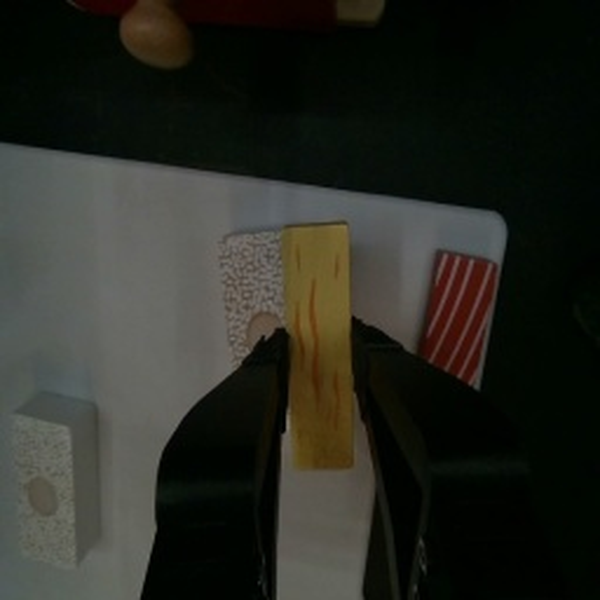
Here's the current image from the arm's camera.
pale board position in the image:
[130, 270]
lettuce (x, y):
No lettuce visible.
